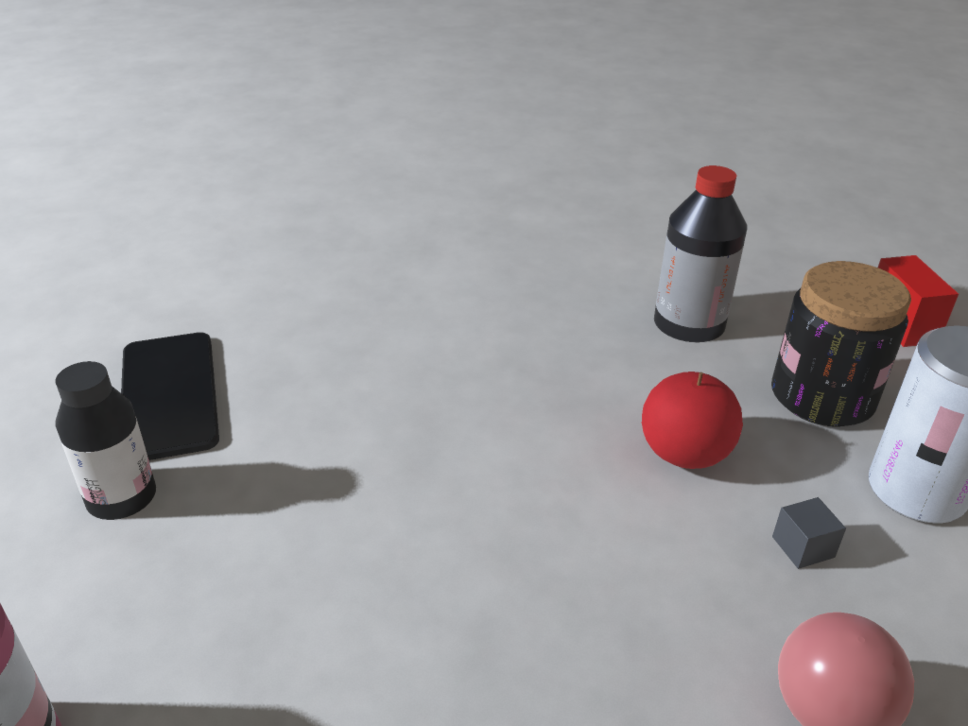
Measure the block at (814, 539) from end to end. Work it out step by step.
True size ≈ 4.3 cm
Endpoints: (788, 506), (830, 558)
Size in the image = sqrt((830 - 788)^2 + (558 - 506)^2) = 67 px
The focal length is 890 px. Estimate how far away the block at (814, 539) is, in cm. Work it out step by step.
Distance from the camera = focal length * true size / size in the image = 890 * 4.3 / 67 = 57.1 cm
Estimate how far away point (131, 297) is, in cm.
80.9
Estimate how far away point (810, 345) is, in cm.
64.7
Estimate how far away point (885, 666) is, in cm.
44.4
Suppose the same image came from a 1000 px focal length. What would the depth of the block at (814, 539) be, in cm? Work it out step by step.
Distance from the camera = focal length * true size / size in the image = 1000 * 4.3 / 67 = 64.2 cm
